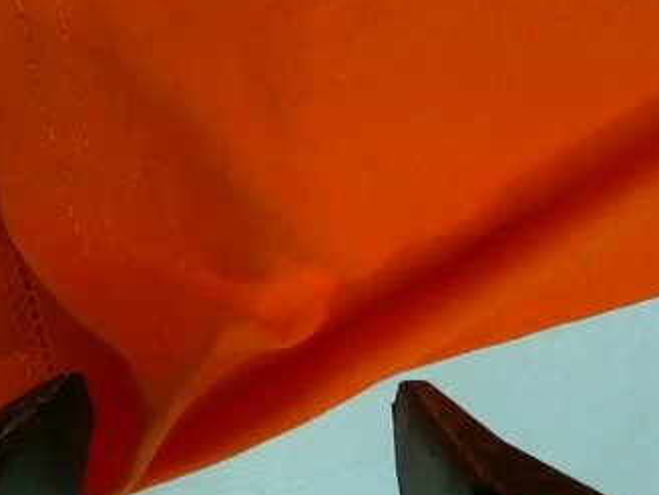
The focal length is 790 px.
### What's the camera's distance to pixel 364,166?
6.8 inches

### What's the camera's distance to pixel 199,184?
6.0 inches

### Measure how far pixel 207,379 and pixel 398,290 are from each other.
2.1 inches

### Give me the range from the camera to pixel 207,379.
6.9 inches

### Would pixel 581,439 be farther from the viewpoint than pixel 213,475? (Y/N)
Y

### Pixel 25,409 or pixel 398,290, which one's closer?
pixel 25,409

